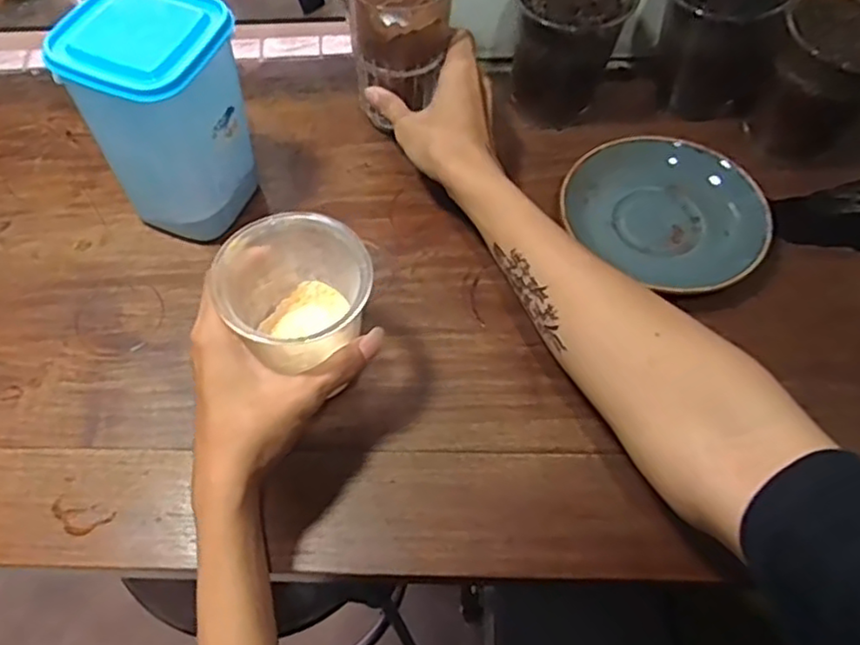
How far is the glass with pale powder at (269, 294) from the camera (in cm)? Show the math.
Opposite edges: (205, 286), (373, 286)
Physical size ≈ 10.2 cm
Apparent size = 373 − 205 = 168 px
Focal length ≈ 670 px
Depth = focal length × physical size / apparent size = 670 × 10.2 / 168 = 40.7 cm
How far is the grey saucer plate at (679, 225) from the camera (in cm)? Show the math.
Opposite edges: (559, 216), (772, 216)
Physical size ≈ 15.7 cm
Apparent size = 772 − 559 = 213 px
Depth = focal length × physical size / apparent size = 670 × 15.7 / 213 = 49.4 cm
